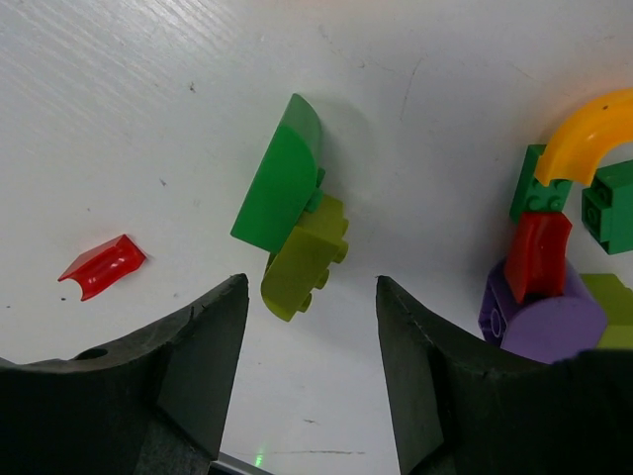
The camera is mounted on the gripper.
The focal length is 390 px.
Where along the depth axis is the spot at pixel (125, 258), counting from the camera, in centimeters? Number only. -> 18.3
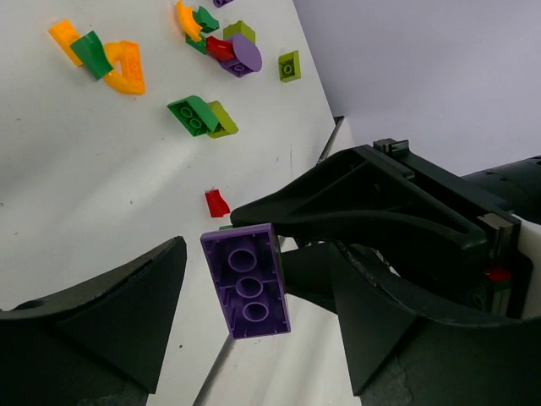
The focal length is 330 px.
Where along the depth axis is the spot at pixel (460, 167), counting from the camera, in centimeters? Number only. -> 77.5
